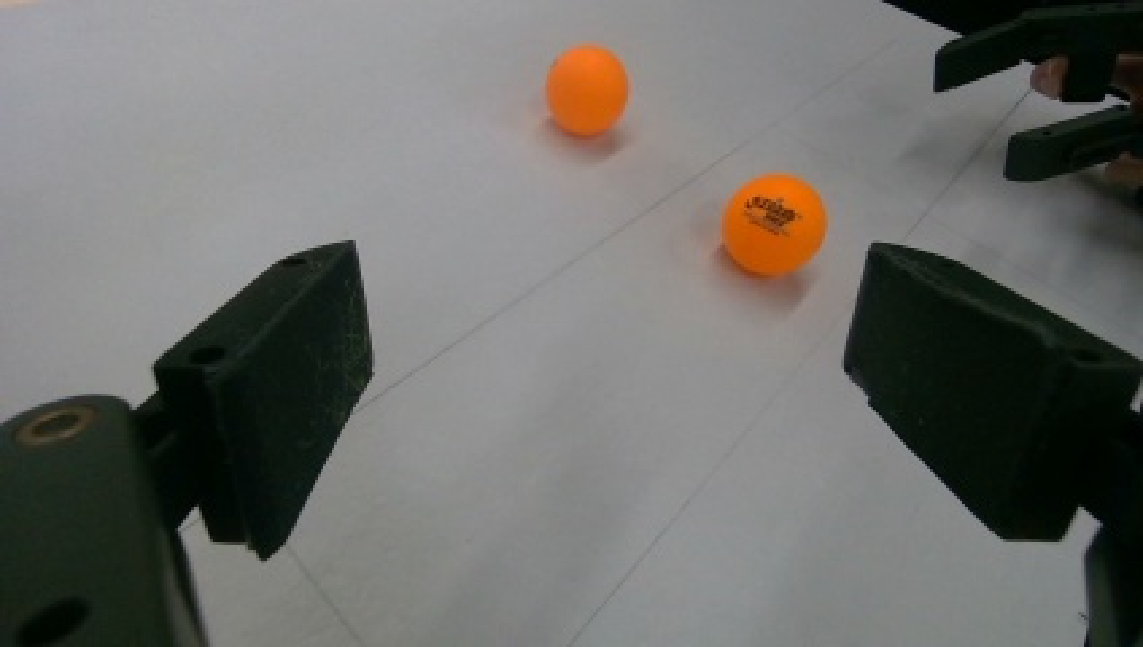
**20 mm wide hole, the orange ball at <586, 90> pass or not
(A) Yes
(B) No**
(B) No

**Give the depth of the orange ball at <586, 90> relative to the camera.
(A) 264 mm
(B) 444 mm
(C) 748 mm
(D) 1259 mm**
(A) 264 mm

